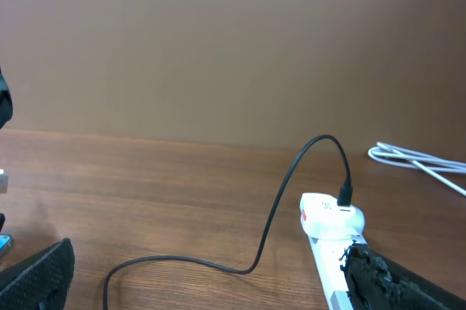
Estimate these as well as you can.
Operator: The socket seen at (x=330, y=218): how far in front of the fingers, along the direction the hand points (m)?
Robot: around 0.199 m
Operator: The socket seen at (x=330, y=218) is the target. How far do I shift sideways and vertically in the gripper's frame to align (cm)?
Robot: right by 14.1 cm / down by 13.7 cm
